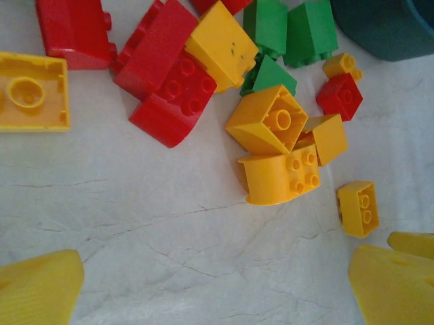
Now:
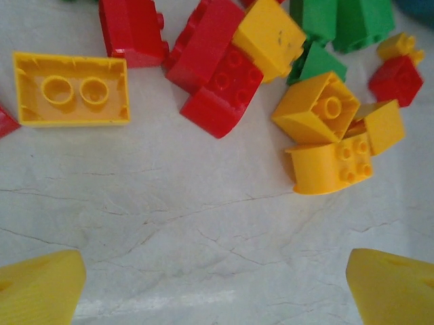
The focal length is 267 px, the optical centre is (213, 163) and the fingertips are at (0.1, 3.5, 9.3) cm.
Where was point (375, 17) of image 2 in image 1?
[321, 36]
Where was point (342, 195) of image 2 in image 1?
[292, 205]
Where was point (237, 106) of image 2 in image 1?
[190, 115]
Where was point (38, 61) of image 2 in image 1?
out of view
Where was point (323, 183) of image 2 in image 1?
[275, 193]
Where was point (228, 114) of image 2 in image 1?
[181, 122]
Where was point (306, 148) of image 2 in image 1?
[259, 159]
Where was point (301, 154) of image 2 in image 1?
[253, 164]
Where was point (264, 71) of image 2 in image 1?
[217, 81]
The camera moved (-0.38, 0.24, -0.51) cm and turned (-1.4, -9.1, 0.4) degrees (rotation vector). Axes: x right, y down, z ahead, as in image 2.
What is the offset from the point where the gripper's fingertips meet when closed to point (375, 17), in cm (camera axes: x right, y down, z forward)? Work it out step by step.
In image 1: (321, 36)
Lens distortion: small
Corrected for the turn = (321, 36) rotated by (1.4, 9.1, -0.4) degrees = (375, 16)
Parallax in y = 16 - 17 = -1 px, too small to triangulate
Estimated depth ~ 19.1 cm
Right of the camera ~ 11.8 cm
Down from the camera ~ -10.6 cm
Offset = (right, down, depth) - fingertips = (11.8, -10.6, 19.1) - (0.1, 3.5, 9.3) = (11.7, -14.1, 9.8) cm
Between the fingers? no
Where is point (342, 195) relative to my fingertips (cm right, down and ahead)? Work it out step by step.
In image 1: (292, 205)
Lens distortion: small
Corrected for the turn = (292, 205) rotated by (1.4, 9.1, -0.4) degrees = (341, 200)
Parallax in y = 200 - 195 = 5 px, too small to triangulate
Estimated depth ~ 22.6 cm
Right of the camera = (x - centre x) * depth / focal length = (342 - 213) * 22.6 / 267 = 10.9 cm
Down from the camera = (y - centre y) * depth / focal length = (195 - 163) * 22.6 / 267 = 2.7 cm
Offset = (right, down, depth) - fingertips = (10.9, 2.7, 22.6) - (0.1, 3.5, 9.3) = (10.8, -0.8, 13.3) cm
Between the fingers? no
